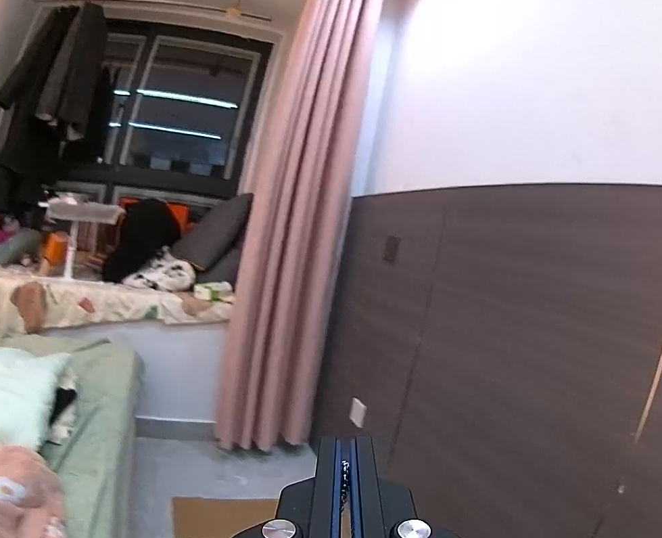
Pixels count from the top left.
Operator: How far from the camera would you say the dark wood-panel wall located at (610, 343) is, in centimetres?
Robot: 64.0 centimeters.
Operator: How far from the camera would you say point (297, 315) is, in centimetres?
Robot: 169.9 centimeters.
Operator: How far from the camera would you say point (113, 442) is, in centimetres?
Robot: 80.8 centimeters.
